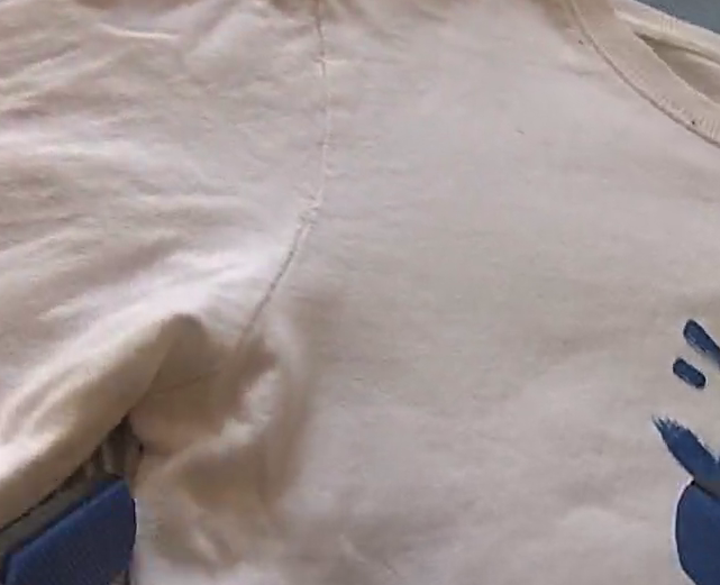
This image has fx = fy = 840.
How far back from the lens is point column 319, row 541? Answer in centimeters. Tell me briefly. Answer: Looking through the camera, point column 319, row 541 is about 17.0 centimeters away.
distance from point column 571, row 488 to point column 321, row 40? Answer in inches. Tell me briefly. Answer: The 3D distance between point column 571, row 488 and point column 321, row 40 comes to 5.6 inches.
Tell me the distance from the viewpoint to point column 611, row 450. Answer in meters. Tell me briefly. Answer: Point column 611, row 450 sits 0.198 meters from the camera.
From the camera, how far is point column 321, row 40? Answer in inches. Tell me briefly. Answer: From the viewpoint of this photo, point column 321, row 40 is 9.4 inches away.
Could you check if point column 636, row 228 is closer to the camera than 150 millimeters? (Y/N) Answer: N
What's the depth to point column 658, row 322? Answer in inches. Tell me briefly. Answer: In camera coordinates, point column 658, row 322 has a depth of 8.7 inches.
